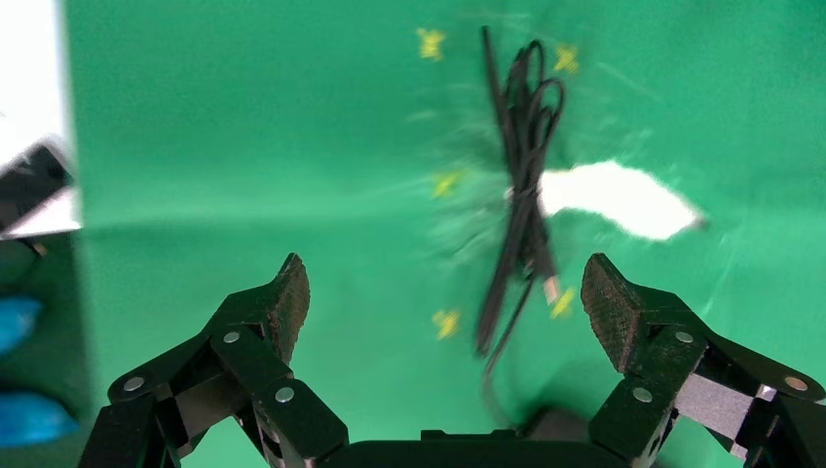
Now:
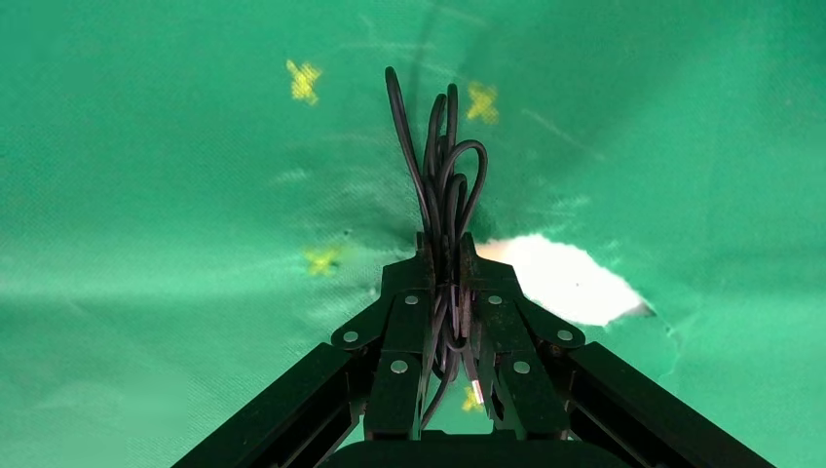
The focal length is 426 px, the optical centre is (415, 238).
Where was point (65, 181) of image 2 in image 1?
[247, 124]
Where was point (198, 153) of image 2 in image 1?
[350, 99]
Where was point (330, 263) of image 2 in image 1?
[451, 186]
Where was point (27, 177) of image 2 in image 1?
[219, 121]
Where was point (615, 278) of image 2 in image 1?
[674, 196]
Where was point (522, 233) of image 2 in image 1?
[600, 160]
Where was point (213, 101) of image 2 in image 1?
[363, 59]
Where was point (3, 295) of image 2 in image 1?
[191, 217]
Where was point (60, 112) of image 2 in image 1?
[248, 70]
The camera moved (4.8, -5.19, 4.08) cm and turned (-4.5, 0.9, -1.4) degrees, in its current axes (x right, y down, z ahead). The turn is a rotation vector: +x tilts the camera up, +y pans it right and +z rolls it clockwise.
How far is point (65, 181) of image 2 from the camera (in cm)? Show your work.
In image 1: (247, 124)
Lens distortion: small
Without the rotation = (247, 124) rotated by (4.5, -0.9, 1.4) degrees = (238, 82)
Parallax in x = 238 - 65 = 173 px
Pixels from centre = 238 - 415 = -177 px
Depth = (focal length × move right - pixels from centre × move ahead) / parallax = (426 × 4.8 - (-177) × 4.08) / 173 = (2044.8 - (-722.16)) / 173 = 2766.96 / 173 = 16.0 cm
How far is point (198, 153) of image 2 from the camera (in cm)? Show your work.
In image 1: (350, 99)
Lens distortion: small
Without the rotation = (350, 99) rotated by (4.5, -0.9, 1.4) degrees = (345, 59)
Parallax in x = 345 - 198 = 147 px
Pixels from centre = 345 - 415 = -70 px
Depth = (focal length × move right - pixels from centre × move ahead) / parallax = (426 × 4.8 - (-70) × 4.08) / 147 = (2044.8 - (-285.6)) / 147 = 2330.4 / 147 = 15.9 cm
